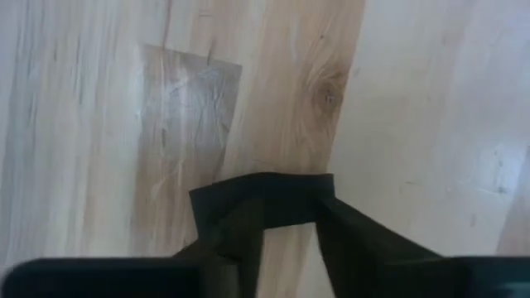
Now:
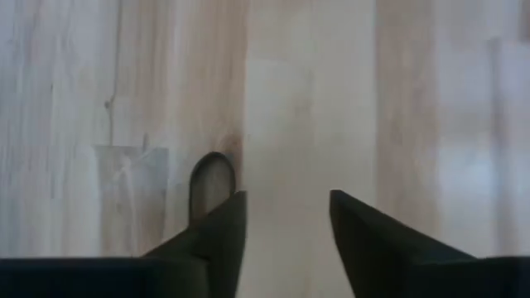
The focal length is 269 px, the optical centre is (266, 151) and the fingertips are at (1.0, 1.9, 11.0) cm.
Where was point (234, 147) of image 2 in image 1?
[336, 80]
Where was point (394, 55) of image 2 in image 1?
out of view
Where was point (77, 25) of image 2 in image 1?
out of view
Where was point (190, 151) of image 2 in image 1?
[272, 75]
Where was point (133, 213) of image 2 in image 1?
[182, 145]
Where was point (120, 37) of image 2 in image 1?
out of view
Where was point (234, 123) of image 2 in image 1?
[343, 46]
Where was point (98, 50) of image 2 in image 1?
out of view
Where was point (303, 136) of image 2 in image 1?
[436, 83]
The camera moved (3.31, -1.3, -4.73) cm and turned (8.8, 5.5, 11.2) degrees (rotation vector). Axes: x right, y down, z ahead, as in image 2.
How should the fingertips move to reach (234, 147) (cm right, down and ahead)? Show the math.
Match in image 1: (336, 80)
Lens distortion: small
With the camera's turn undone = (336, 80) rotated by (-8.8, -5.5, -11.2) degrees = (297, 114)
Shift in x = 297 − 234 = 63 px
Pixels from centre = 297 − 266 = 31 px
Depth = (focal length × move right − pixels from centre × move ahead) / shift = (269 × 3.31 − 31 × (-4.73)) / 63 = (890.39 − (-146.63)) / 63 = 1037.02 / 63 = 16.5 cm
Right of the camera = (x − centre x) × depth / focal length = (234 − 266) × 16.5 / 269 = -2.0 cm
Down from the camera = (y − centre y) × depth / focal length = (147 − 151) × 16.5 / 269 = -0.2 cm
From the fingertips = (right, down, depth) − fingertips = (-2.0, -0.2, 16.5) − (1.0, 1.9, 11.0) = (-3.0, -2.1, 5.5) cm
If I closed now, would that point be between the fingertips? no
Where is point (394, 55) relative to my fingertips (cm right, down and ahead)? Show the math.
Match in image 1: out of view, so can't triangulate
Estimated depth ≈ 18.8 cm
Right of the camera = (x − centre x) × depth / focal length = (394 − 266) × 18.8 / 269 = 8.9 cm
Down from the camera = (y − centre y) × depth / focal length = (55 − 151) × 18.8 / 269 = -6.7 cm
From the fingertips = (right, down, depth) − fingertips = (8.9, -6.7, 18.8) − (1.0, 1.9, 11.0) = (7.9, -8.6, 7.8) cm
If I closed now, would that point be between the fingertips? no
